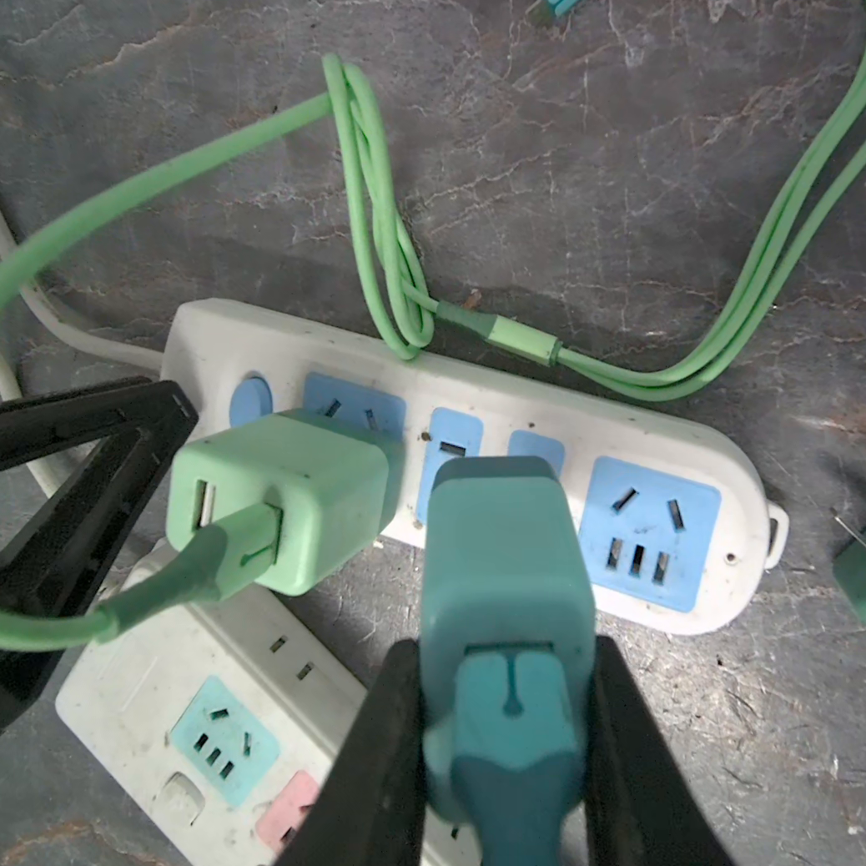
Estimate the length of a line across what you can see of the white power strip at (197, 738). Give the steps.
Physical size ~ 8.4 cm
Edges: (135, 800), (307, 630)
Size in the image = sqrt((307 - 135)**2 + (800 - 630)**2) = 242 px
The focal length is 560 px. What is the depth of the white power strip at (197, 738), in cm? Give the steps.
Depth = focal length * physical size / size in the image = 560 * 8.4 / 242 = 19.4 cm
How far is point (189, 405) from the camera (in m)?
0.174
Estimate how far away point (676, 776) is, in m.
0.067
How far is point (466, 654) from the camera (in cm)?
7.9
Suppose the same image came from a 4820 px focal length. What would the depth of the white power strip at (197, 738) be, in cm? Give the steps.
Depth = focal length * physical size / size in the image = 4820 * 8.4 / 242 = 167.3 cm
